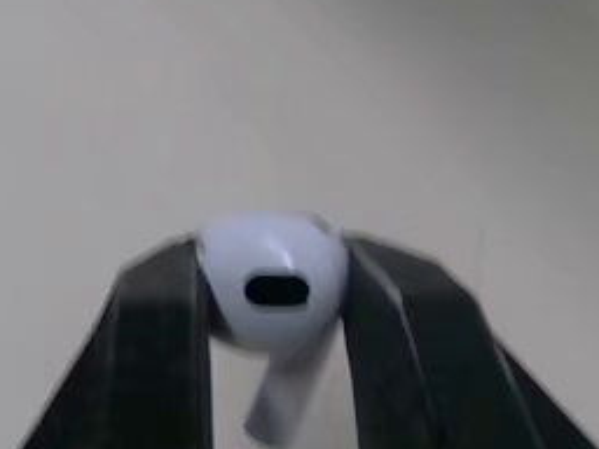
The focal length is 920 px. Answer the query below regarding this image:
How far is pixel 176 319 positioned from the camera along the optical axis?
0.249 feet

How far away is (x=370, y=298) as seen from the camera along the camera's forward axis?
0.09 m

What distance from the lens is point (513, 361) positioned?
0.08 metres

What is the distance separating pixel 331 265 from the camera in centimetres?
9.4

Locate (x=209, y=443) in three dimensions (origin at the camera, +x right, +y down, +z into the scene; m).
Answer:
(-0.007, 0.016, 0.068)

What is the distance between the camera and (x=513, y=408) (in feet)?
0.23

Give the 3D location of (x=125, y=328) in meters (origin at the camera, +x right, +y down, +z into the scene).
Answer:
(-0.015, 0.009, 0.075)

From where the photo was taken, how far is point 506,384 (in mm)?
73

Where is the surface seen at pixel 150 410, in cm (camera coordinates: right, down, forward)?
(-1.1, 1.4, 6.8)

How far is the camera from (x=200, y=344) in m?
0.07

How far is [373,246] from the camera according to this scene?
9.6cm

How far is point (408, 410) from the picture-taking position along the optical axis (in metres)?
0.07
